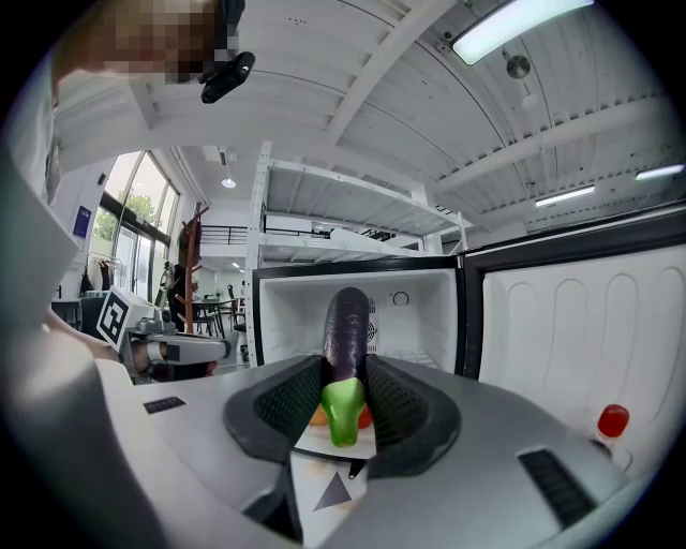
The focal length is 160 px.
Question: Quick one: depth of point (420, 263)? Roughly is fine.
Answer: It's roughly 26 centimetres from the lens.

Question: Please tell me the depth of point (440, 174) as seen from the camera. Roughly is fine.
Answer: Roughly 209 centimetres.

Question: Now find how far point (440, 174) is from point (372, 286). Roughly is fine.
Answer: I get 268 centimetres.

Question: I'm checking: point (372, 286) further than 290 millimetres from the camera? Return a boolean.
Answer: true

